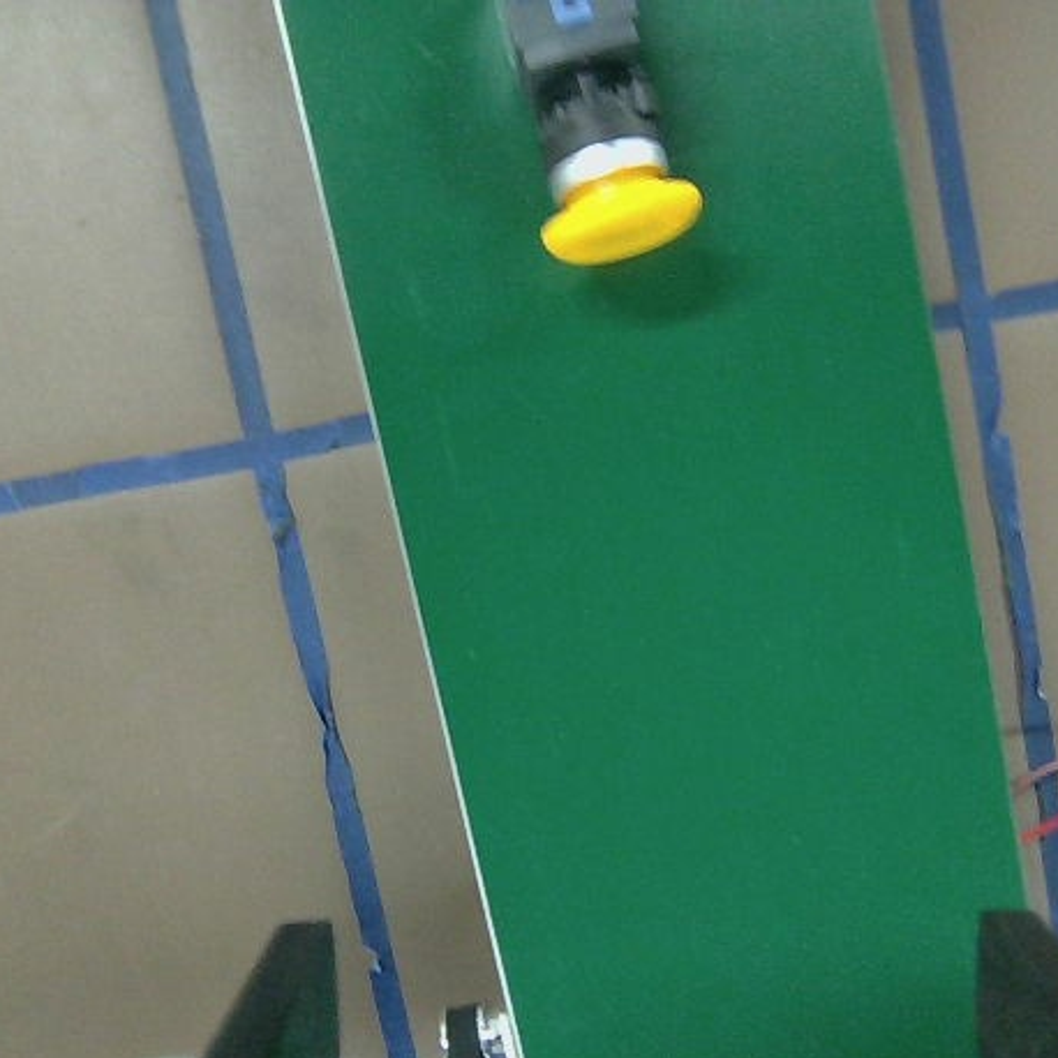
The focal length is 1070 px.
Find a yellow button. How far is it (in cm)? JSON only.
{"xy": [620, 218], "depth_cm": 24.4}
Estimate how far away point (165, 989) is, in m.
0.37
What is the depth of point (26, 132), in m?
0.34
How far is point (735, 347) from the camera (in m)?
0.28
